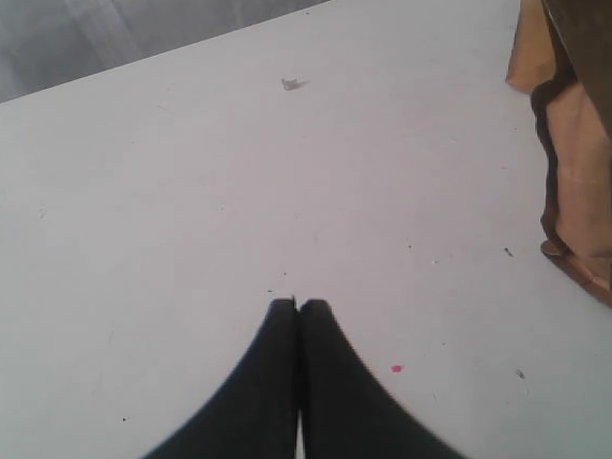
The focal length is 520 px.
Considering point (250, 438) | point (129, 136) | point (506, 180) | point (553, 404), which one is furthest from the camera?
point (129, 136)

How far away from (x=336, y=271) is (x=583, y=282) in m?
0.129

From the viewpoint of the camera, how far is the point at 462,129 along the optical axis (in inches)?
15.42

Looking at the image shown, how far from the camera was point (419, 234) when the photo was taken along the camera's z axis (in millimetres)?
325

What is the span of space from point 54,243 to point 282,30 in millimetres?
372

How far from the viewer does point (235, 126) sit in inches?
18.79

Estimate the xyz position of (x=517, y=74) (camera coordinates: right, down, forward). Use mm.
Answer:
(165, -121, 412)

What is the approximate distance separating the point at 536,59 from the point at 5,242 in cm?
43.8

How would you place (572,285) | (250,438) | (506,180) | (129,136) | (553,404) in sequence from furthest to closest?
(129,136)
(506,180)
(572,285)
(553,404)
(250,438)

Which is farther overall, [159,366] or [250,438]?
[159,366]

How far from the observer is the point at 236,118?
0.489 meters

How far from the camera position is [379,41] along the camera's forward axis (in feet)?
1.760

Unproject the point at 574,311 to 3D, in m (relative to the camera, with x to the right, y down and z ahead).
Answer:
(0.130, 0.040, 0.265)

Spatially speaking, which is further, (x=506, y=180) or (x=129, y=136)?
(x=129, y=136)

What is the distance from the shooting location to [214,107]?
517 mm

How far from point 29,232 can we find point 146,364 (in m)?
0.202

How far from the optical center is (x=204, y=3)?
697mm

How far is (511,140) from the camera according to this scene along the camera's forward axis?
370 mm

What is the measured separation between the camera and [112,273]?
0.368 meters

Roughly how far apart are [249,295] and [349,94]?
232mm

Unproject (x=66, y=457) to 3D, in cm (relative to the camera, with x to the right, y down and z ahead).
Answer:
(-12.0, 11.4, 27.2)

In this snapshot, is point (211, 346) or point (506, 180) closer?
point (211, 346)

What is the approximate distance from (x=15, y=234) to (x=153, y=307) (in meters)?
0.181
